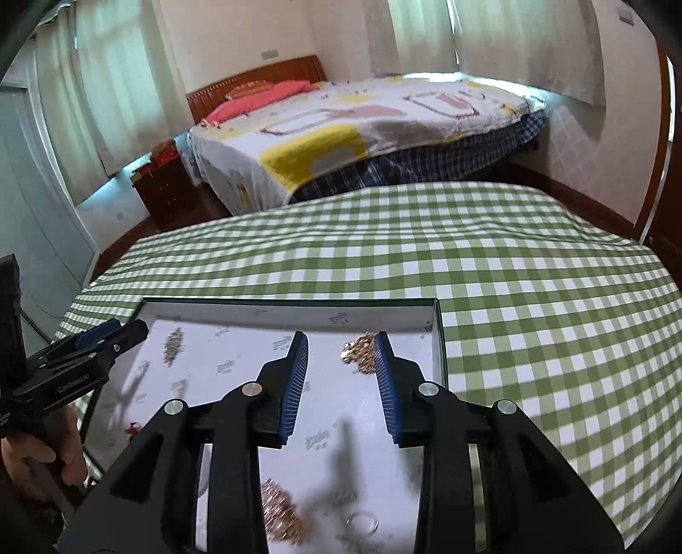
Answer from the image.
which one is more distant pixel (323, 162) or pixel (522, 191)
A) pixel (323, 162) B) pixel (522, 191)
A
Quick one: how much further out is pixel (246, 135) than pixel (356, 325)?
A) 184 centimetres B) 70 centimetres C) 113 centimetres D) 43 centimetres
D
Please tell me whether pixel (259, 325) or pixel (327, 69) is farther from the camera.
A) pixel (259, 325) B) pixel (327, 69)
B
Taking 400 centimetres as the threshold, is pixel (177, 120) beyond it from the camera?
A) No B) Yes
A
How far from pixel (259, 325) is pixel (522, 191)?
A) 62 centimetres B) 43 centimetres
B
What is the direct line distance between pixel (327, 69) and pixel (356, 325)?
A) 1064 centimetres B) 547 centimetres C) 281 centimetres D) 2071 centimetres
C
